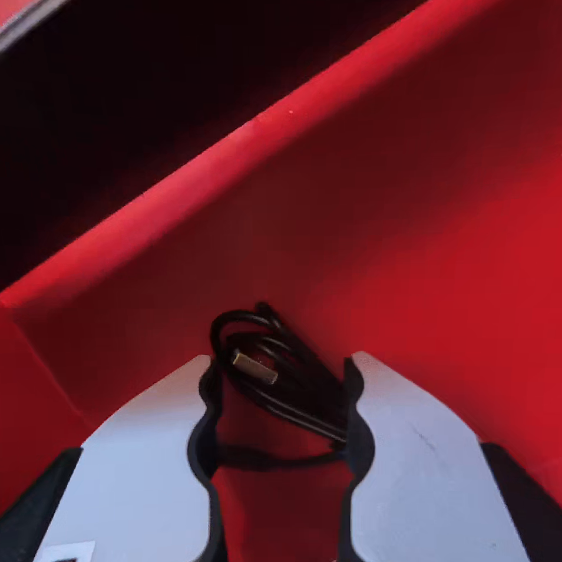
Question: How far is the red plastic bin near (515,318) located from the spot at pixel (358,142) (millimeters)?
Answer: Best guess: 68 mm.

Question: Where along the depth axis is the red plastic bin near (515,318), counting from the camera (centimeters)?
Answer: I'd say 14.1 cm.

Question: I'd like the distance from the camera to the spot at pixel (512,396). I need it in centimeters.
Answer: Close to 14.1 cm.

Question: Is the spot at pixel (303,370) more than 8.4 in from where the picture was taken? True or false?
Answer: False

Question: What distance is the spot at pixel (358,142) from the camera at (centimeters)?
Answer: Around 14.4 cm.

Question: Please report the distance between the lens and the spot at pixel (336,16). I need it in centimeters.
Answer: The depth is 11.5 cm.

